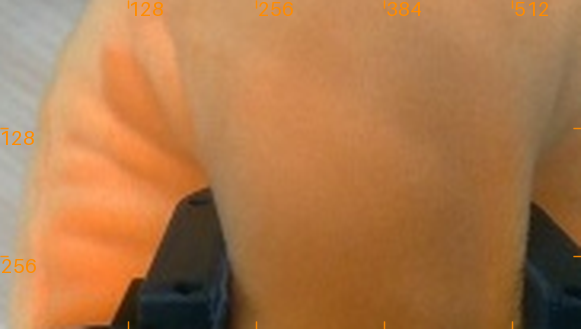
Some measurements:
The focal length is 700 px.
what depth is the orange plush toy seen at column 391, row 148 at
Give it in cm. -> 8.2
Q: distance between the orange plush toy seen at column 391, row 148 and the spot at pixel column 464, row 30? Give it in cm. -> 1.7
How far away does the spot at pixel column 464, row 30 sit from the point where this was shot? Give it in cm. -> 8.5
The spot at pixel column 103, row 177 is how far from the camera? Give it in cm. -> 10.4
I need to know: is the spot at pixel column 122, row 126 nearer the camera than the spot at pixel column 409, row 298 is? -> No.
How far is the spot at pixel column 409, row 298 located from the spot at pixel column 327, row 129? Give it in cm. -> 2.2
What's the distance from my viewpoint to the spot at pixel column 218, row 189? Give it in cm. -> 8.7
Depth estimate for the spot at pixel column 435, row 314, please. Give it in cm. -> 8.1
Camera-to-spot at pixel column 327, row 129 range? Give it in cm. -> 8.2
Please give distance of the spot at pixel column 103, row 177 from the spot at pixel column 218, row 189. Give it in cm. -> 2.6
